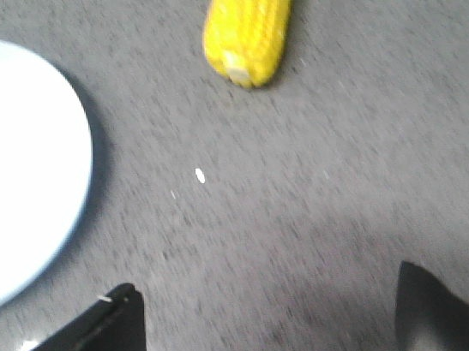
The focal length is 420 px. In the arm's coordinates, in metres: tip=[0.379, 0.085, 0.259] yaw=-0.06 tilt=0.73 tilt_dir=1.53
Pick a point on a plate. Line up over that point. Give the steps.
Plate: at (41, 132)
Going straight down, the gripper lands at: (280, 336)
Gap right in the image ≈ -0.157 m
Gap up in the image ≈ 0.135 m
Image right, in the arm's axes = (cos(yaw), sin(yaw)) = (cos(-0.06), sin(-0.06)) = (0.998, -0.060)
Image up, in the arm's axes = (-sin(yaw), cos(yaw)) = (0.060, 0.998)
Move = gap right * image right + gap up * image up = -0.157 * (0.998, -0.060) + 0.135 * (0.060, 0.998) = (-0.149, 0.144) m
New position = tip + move = (0.379, 0.085) + (-0.149, 0.144) = (0.230, 0.229) m
Distance to move = sqrt((-0.149)^2 + 0.144^2) = 0.207 m
Lined up before moving (within 0.02 m)? 0.207 >= 0.02, so no
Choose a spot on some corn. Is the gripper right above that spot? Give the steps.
Corn: at (245, 30)
Going straight down, the gripper lands at: (280, 336)
Gap right in the image ≈ -0.016 m
Gap up in the image ≈ 0.182 m
Image right, in the arm's axes = (cos(yaw), sin(yaw)) = (cos(-0.06), sin(-0.06)) = (0.998, -0.060)
Image up, in the arm's axes = (-sin(yaw), cos(yaw)) = (0.060, 0.998)
Move = gap right * image right + gap up * image up = -0.016 * (0.998, -0.060) + 0.182 * (0.060, 0.998) = (-0.005, 0.183) m
New position = tip + move = (0.379, 0.085) + (-0.005, 0.183) = (0.374, 0.268) m
Distance to move = sqrt((-0.005)^2 + 0.183^2) = 0.183 m
Lined up (within 0.02 m)? 0.183 >= 0.02, so no
